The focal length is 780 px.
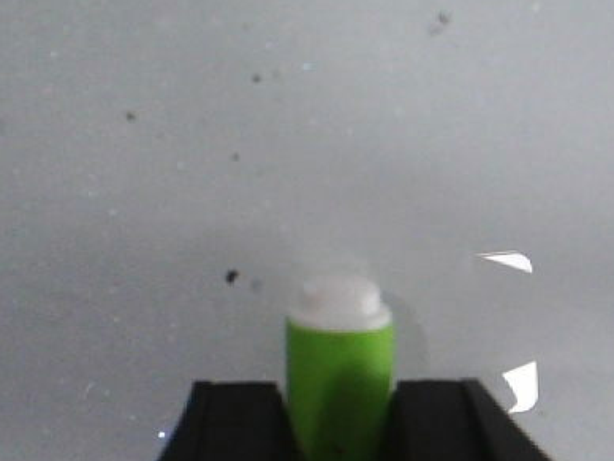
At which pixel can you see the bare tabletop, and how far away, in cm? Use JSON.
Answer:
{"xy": [329, 59], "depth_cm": 11.9}

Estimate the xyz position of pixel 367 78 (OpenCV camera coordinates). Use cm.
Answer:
(0.9, -2.3, 11.9)

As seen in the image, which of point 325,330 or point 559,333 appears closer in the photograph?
point 325,330

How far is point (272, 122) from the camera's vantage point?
4.74 inches

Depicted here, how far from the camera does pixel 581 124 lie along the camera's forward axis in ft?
0.40

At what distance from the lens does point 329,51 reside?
118 mm

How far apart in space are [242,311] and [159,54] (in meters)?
0.04

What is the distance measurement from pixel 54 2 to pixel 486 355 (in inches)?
3.43

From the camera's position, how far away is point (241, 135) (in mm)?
121

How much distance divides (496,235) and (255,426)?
1.99 inches

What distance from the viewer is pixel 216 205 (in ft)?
0.40

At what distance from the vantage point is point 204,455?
9.5cm

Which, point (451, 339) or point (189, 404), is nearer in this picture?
point (189, 404)

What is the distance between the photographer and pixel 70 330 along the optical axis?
0.13 metres

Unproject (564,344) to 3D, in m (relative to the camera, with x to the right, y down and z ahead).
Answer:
(0.043, 0.019, 0.129)

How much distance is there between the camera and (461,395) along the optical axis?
0.358ft
